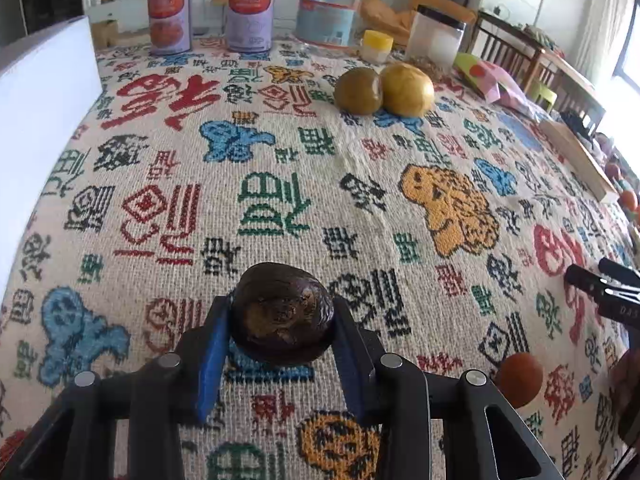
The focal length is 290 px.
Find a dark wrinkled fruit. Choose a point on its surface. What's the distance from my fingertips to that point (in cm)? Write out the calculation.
Where the fingertips would meet: at (276, 305), depth ≈ 13.1 cm
Dark wrinkled fruit: at (282, 310), depth ≈ 10.1 cm
Ahead = object depth − fingertip depth = 10.1 − 13.1 = -3.0 cm
Right of the fingertips ≈ 0.2 cm
Down from the fingertips ≈ -0.6 cm
Straight-line distance = √(ahead² + right² + down²) = √((-3.0)² + 0.2² + (-0.6)²) = 3.1 cm
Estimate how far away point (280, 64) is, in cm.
32.3
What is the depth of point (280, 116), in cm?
24.1
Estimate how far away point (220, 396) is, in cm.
10.9
